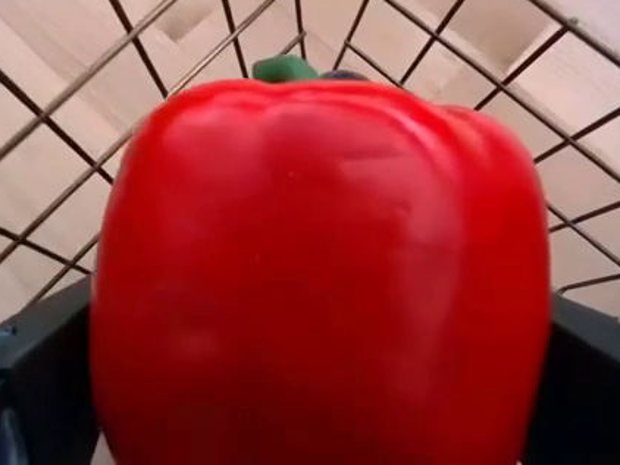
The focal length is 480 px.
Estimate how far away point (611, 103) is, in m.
0.216
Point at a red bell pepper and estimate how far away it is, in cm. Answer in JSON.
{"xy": [322, 260], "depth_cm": 6.2}
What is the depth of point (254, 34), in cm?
21.9
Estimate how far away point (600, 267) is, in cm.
19.8
